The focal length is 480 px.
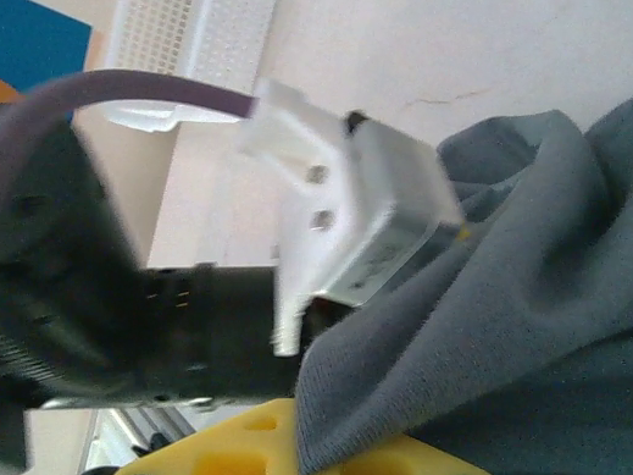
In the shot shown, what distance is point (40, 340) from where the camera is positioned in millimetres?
130

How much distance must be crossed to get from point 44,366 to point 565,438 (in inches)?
7.41

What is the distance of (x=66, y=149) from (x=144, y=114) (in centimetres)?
46.4

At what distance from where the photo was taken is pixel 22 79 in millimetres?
609

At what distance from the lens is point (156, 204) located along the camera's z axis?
763mm

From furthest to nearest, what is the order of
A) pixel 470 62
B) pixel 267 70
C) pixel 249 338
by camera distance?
pixel 267 70, pixel 470 62, pixel 249 338

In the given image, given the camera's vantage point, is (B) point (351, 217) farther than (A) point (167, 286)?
No

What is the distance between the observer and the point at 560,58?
1.078 feet

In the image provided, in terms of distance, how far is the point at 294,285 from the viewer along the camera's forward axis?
0.472ft

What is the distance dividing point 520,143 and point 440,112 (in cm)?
9.9

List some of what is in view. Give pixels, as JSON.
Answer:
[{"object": "grey cloth", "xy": [396, 386]}]

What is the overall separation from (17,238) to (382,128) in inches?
3.86

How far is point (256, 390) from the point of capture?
17.7 centimetres

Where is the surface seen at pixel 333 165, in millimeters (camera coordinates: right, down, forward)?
(5, -20, 132)

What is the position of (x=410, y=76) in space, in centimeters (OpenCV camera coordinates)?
(8.0, -13.7, 41.5)

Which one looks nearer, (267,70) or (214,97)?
(214,97)

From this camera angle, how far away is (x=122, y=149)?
2.329 feet

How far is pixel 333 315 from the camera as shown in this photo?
171 mm
